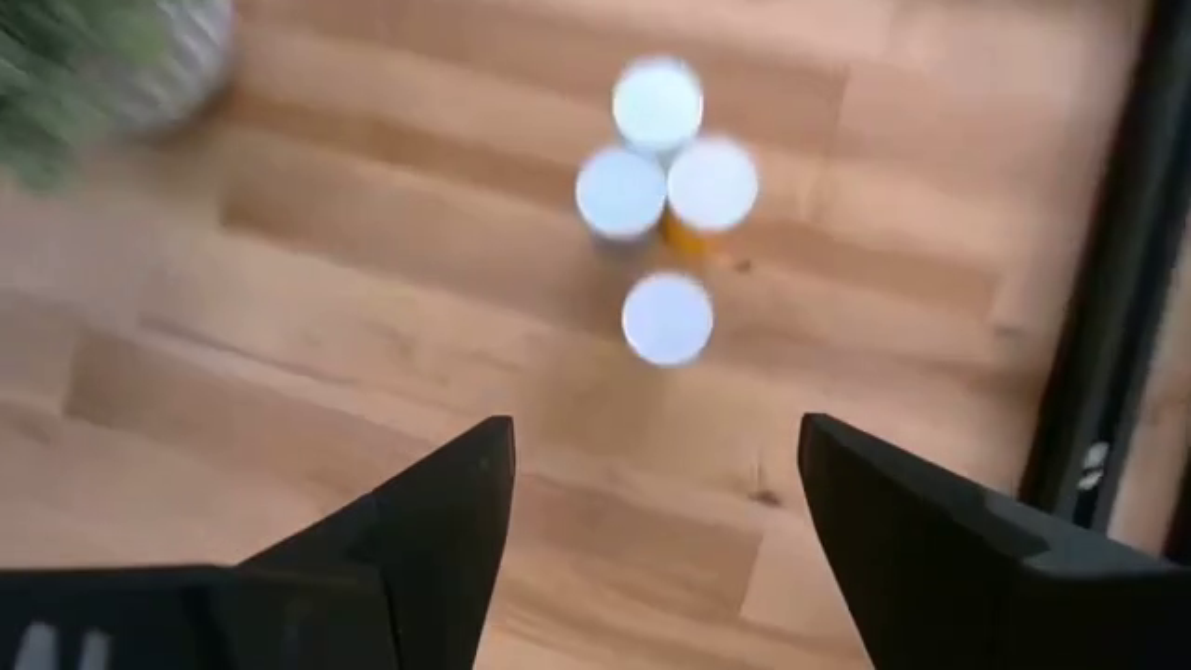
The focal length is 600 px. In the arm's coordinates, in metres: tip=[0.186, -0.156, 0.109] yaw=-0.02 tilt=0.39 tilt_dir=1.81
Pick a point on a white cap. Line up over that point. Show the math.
White cap: pixel (667, 319)
Where the gripper would land: (668, 386)
Gap right in the picture ≈ 0.001 m
Gap up in the picture ≈ 0.024 m
Picture right, in the arm's axes = (cos(yaw), sin(yaw)) = (cos(-0.02), sin(-0.02)) = (1.000, -0.020)
Picture up, in the arm's axes = (-sin(yaw), cos(yaw)) = (0.020, 1.000)
Move = gap right × picture right + gap up × picture up = 0.001 × (1.000, -0.020) + 0.024 × (0.020, 1.000) = (0.001, 0.024) m
New position = tip + move = (0.186, -0.156) + (0.001, 0.024) = (0.187, -0.132) m
Distance to move = √(0.001² + 0.024²) = 0.024 m
Lined up to begin with (within 0.02 m)? 0.024 ≥ 0.02, so no
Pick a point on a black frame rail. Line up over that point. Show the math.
Black frame rail: pixel (1136, 233)
Where the gripper would land: (668, 386)
Gap right in the picture ≈ 0.170 m
Gap up in the picture ≈ 0.057 m
Picture right, in the arm's axes = (cos(yaw), sin(yaw)) = (cos(-0.02), sin(-0.02)) = (1.000, -0.020)
Picture up, in the arm's axes = (-sin(yaw), cos(yaw)) = (0.020, 1.000)
Move = gap right × picture right + gap up × picture up = 0.170 × (1.000, -0.020) + 0.057 × (0.020, 1.000) = (0.171, 0.054) m
New position = tip + move = (0.186, -0.156) + (0.171, 0.054) = (0.357, -0.102) m
Distance to move = √(0.171² + 0.054²) = 0.179 m
Lined up to begin with (within 0.02 m)? 0.179 ≥ 0.02, so no
